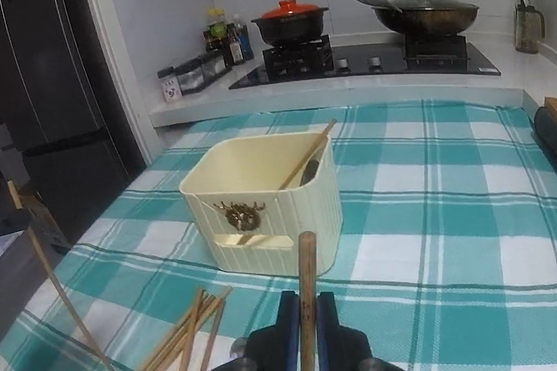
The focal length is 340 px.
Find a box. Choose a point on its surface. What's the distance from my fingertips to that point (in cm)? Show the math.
Where the fingertips would meet: pixel (307, 304), depth ≈ 12.9 cm
Box: pixel (218, 202), depth ≈ 34.0 cm
Forward = object depth - fingertip depth = 34.0 - 12.9 = 21.1 cm
Right of the fingertips ≈ -9.0 cm
Down from the fingertips ≈ -4.6 cm
Total distance = √(forward² + right² + down²) = √(21.1² + (-9.0)² + (-4.6)²) = 23.4 cm
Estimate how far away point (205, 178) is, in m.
0.411
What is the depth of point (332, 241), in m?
0.388
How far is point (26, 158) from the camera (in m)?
1.210
